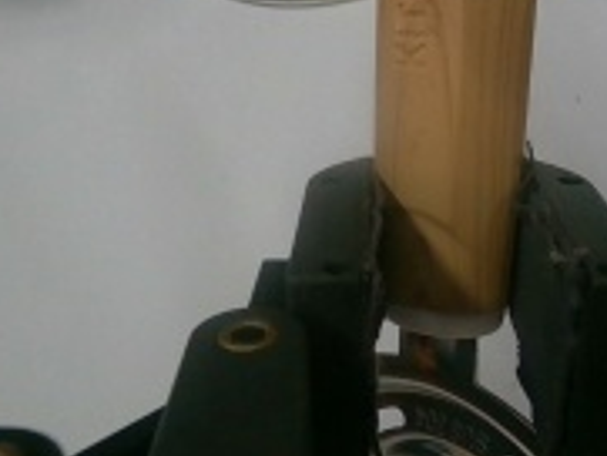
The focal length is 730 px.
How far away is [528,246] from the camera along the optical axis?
92 millimetres

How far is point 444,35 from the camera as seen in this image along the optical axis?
0.090 metres

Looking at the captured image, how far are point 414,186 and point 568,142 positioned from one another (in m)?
0.148

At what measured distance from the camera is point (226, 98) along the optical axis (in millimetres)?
267

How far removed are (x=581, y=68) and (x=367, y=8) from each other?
0.273 ft

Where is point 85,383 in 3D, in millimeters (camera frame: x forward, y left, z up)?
(229, 65, -47)

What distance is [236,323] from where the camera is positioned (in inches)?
3.00

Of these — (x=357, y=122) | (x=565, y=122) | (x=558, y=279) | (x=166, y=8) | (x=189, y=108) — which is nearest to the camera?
(x=558, y=279)

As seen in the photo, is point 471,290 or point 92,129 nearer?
point 471,290

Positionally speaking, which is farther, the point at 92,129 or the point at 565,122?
the point at 92,129

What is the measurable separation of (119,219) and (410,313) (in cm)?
17.2

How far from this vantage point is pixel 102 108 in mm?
279

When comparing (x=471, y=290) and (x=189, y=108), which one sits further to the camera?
(x=189, y=108)

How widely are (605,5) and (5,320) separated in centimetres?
22.9

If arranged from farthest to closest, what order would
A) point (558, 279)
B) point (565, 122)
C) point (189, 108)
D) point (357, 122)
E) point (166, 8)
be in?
point (166, 8)
point (189, 108)
point (357, 122)
point (565, 122)
point (558, 279)

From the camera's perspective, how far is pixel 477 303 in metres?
0.098

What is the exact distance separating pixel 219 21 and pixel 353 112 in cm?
7.4

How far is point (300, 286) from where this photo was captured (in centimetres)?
7.7

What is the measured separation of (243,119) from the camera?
26.0cm

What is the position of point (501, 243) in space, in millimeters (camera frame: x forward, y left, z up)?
(97, -27, -2)

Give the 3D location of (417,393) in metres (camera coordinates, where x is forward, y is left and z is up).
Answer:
(0.098, -0.015, -0.022)

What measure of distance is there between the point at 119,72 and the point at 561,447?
244 mm

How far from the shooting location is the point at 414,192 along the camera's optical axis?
0.096 m
